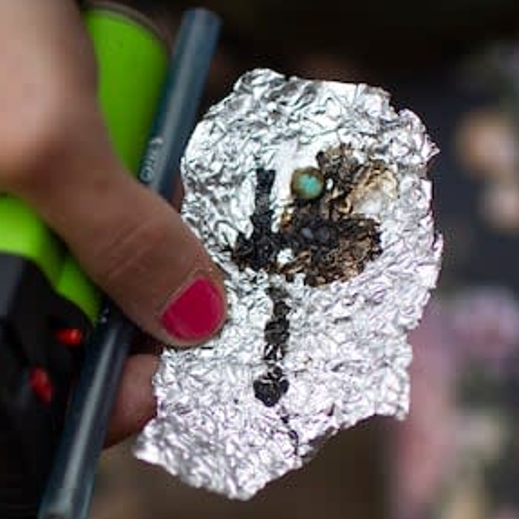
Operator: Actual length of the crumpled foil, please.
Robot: About 9.0 centimetres
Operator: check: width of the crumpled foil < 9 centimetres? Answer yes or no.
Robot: Yes
